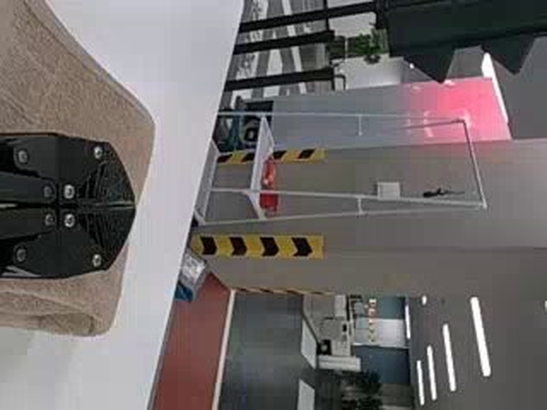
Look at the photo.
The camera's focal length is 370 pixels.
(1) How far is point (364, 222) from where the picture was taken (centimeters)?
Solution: 204.9 centimeters, roughly.
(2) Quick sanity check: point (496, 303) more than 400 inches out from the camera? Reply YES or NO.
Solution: NO
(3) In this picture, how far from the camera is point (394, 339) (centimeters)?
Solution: That's 1243.1 centimeters.
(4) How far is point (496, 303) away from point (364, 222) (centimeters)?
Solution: 388.6 centimeters or so.
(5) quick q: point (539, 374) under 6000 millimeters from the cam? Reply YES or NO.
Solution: YES
